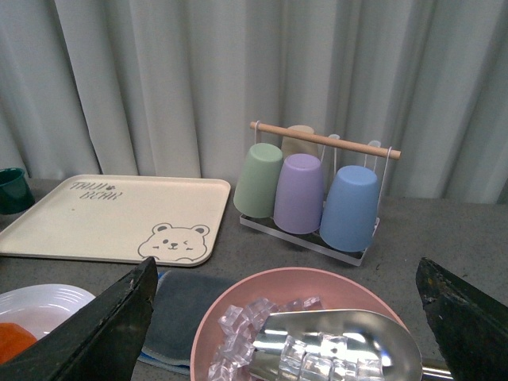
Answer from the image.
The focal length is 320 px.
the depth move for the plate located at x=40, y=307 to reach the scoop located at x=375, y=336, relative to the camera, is closer
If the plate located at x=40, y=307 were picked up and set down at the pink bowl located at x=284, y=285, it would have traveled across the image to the right.
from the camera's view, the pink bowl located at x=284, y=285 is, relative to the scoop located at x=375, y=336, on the left.
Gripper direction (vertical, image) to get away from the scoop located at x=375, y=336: up.
